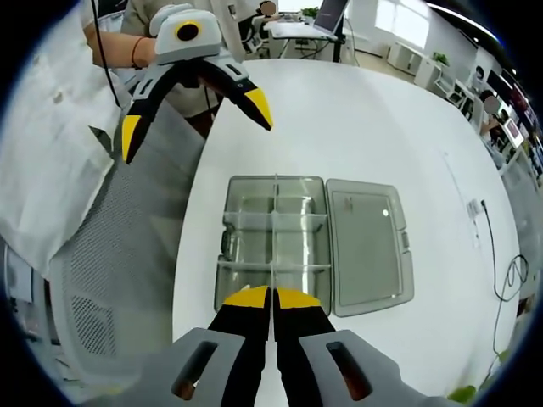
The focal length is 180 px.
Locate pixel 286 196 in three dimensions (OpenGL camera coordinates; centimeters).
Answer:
(2.0, 1.5, -25.2)

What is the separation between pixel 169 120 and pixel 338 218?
12.06 inches

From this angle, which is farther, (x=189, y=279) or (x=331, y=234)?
(x=189, y=279)

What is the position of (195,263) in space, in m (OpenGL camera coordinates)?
(-0.104, -0.076, -0.219)

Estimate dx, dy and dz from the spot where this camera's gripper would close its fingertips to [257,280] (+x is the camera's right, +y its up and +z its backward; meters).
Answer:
(-0.022, -0.028, -0.081)

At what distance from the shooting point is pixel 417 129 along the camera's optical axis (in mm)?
333

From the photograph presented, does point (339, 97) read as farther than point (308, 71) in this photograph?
No

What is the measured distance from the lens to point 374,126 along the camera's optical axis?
32.7 centimetres

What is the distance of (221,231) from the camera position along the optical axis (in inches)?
9.38

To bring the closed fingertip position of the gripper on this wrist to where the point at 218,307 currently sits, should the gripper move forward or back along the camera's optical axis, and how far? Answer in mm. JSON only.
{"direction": "forward", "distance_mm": 26}

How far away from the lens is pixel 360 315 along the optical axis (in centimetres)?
17.9

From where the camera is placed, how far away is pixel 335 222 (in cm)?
20.2

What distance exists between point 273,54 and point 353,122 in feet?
9.78

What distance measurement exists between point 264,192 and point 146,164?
187 mm

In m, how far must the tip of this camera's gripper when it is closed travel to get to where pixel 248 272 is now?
0.09

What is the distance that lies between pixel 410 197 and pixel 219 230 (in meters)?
0.32

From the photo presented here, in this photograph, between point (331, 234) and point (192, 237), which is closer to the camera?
point (331, 234)

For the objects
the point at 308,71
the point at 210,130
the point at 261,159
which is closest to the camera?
the point at 261,159

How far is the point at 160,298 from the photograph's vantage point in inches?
7.58

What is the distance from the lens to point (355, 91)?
402 mm

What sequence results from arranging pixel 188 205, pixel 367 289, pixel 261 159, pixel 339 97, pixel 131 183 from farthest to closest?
1. pixel 339 97
2. pixel 261 159
3. pixel 188 205
4. pixel 131 183
5. pixel 367 289

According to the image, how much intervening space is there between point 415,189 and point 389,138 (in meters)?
0.13

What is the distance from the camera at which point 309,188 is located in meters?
0.23

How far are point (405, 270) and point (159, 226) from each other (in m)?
0.35

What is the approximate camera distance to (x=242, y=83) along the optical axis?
0.16 m

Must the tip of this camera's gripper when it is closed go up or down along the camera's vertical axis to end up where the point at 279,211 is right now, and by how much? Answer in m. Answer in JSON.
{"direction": "up", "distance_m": 0.056}

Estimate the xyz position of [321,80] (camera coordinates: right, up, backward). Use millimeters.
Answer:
(150, 384, -428)
